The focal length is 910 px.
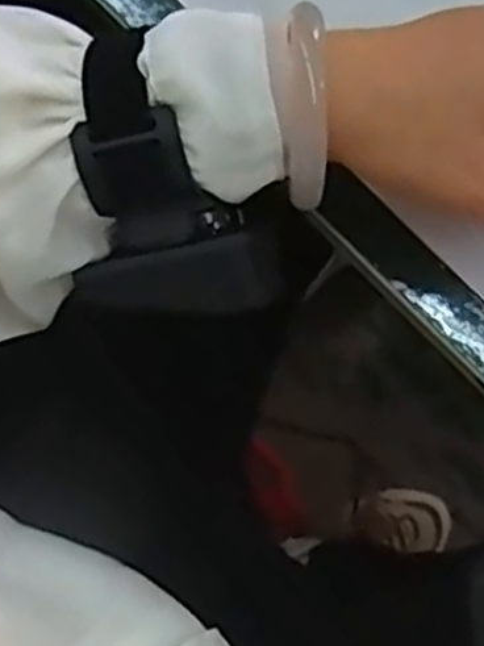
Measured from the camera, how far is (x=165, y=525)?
565 millimetres

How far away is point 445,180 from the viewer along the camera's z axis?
27.6 centimetres

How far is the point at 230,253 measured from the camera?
1.028ft

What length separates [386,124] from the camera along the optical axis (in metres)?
0.27

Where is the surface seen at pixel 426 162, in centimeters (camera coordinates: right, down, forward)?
(5.8, -5.0, 27.4)

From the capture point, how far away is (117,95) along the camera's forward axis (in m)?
0.29

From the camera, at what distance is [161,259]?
1.063 feet

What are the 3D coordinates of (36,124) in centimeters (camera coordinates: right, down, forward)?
(-6.4, -6.3, 28.7)

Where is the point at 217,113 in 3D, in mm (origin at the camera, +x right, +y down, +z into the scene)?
(-8, -67, 285)

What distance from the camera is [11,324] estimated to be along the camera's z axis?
0.38 m

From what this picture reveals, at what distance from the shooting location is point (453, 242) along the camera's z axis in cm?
34.8

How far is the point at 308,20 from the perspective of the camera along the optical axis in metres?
0.29
